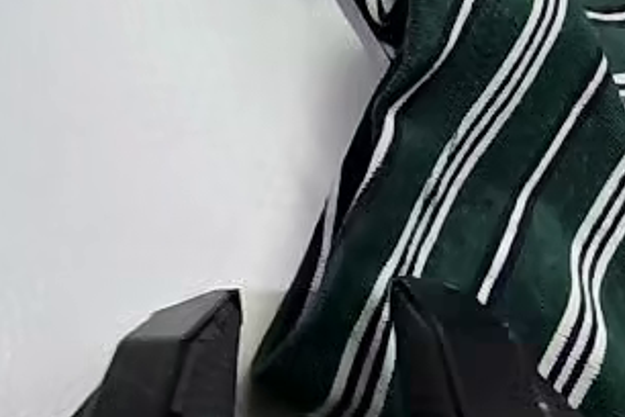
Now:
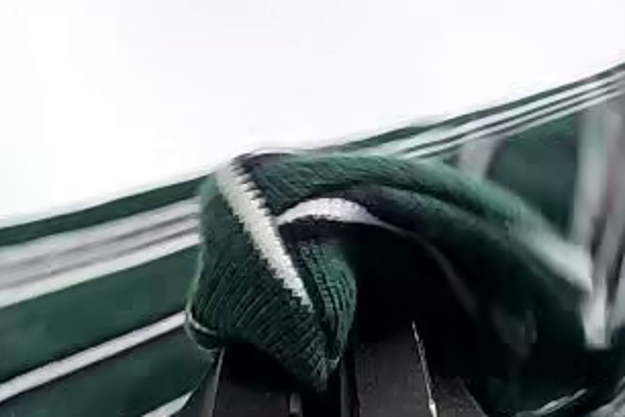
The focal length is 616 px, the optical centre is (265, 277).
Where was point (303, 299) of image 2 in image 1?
moved
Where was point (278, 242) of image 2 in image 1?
moved
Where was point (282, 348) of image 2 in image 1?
moved
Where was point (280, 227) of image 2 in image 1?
moved
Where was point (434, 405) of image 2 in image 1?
on the gripper
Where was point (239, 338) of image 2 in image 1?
on the gripper
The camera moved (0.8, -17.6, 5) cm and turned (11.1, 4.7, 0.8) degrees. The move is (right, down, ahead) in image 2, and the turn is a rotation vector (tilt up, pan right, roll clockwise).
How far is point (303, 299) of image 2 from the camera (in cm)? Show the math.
Match in image 1: it moved, so can't triangulate
Estimated depth ≈ 6.7 cm
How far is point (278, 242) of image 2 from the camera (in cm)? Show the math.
Match in image 1: it moved, so can't triangulate
Estimated depth ≈ 6.9 cm
